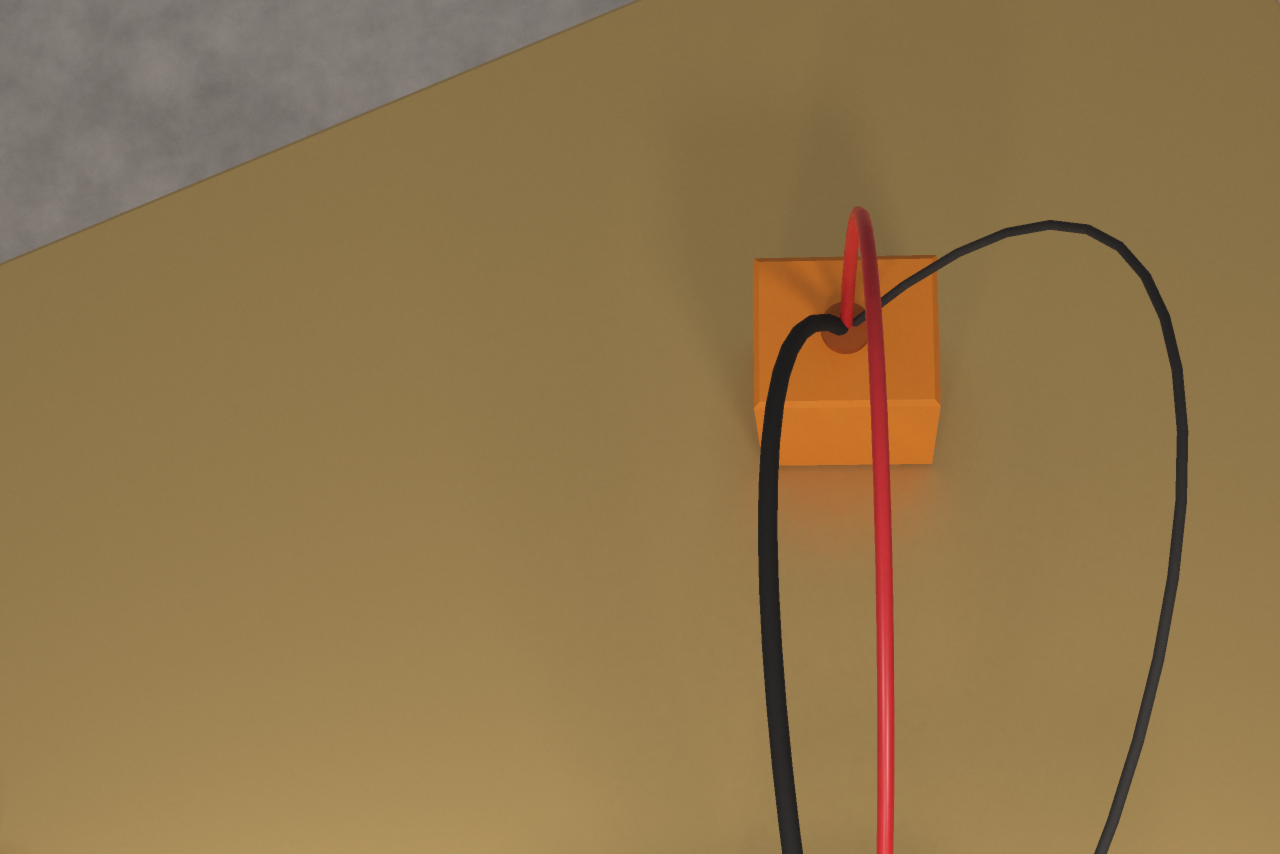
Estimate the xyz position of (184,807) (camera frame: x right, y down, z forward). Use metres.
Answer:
(-0.175, 0.146, 0.916)

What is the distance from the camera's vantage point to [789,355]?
77.7 centimetres

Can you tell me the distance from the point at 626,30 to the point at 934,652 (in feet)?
0.932

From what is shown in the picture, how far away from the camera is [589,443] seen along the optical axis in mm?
937

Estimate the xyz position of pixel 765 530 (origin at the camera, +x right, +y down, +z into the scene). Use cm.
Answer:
(3.8, 3.2, 72.5)

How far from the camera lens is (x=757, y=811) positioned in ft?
2.943

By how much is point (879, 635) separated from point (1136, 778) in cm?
29.8

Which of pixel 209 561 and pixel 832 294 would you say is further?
pixel 209 561

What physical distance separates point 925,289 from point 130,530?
33.2 centimetres

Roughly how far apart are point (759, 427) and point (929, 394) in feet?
0.222

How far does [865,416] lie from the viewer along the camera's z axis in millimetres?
849

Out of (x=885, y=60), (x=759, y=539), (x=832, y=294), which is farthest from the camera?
(x=885, y=60)

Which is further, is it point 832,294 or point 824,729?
point 824,729

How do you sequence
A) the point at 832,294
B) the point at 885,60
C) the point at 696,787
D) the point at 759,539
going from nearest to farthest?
the point at 759,539, the point at 832,294, the point at 696,787, the point at 885,60

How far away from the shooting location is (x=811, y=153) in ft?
3.142

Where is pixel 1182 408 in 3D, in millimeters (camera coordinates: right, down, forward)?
(144, -5, 633)

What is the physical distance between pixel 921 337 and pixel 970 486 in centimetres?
10.3

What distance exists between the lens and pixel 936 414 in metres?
0.845

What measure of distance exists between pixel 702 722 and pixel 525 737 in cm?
6.8

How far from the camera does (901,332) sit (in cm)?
83.9

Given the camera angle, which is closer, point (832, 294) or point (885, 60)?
point (832, 294)

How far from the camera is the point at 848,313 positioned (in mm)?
824

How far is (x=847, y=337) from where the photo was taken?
32.86 inches
